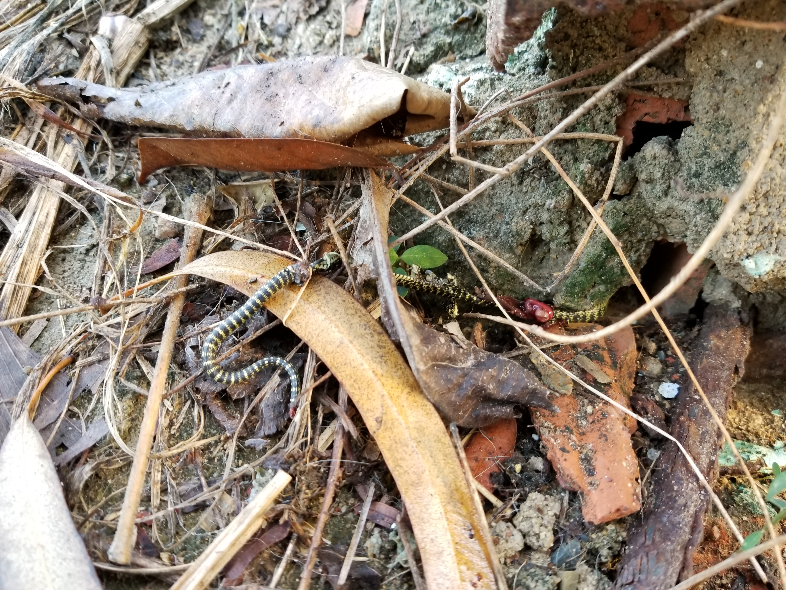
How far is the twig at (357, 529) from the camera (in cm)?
26.5
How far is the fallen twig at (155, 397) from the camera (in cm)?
29.2
